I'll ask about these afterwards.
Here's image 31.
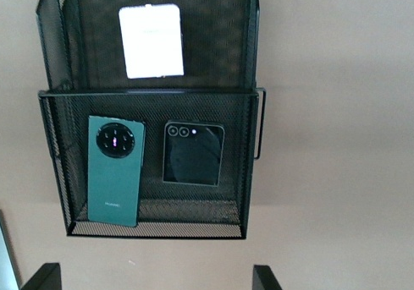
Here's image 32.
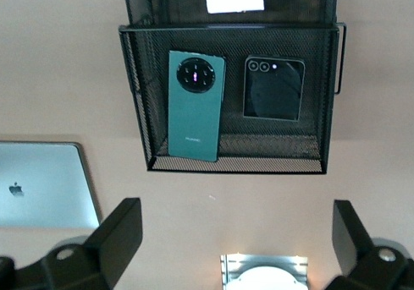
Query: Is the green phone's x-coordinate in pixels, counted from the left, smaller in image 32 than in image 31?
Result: no
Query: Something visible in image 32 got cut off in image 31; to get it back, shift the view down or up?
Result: down
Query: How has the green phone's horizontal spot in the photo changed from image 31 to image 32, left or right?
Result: right
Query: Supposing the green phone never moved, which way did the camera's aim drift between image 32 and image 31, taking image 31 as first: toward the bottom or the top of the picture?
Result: the bottom
